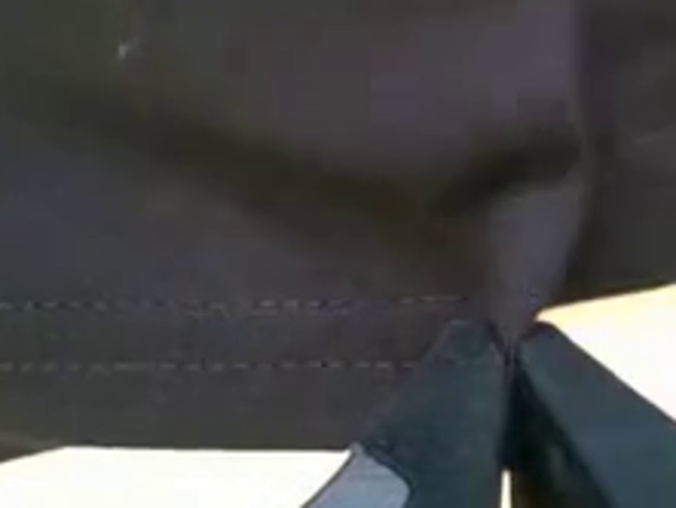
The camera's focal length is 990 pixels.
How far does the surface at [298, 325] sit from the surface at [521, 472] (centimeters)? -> 5.3
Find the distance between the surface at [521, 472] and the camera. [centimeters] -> 8.8
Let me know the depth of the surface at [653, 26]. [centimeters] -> 11.5
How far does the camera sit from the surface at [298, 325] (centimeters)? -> 13.5
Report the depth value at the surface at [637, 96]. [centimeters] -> 11.8
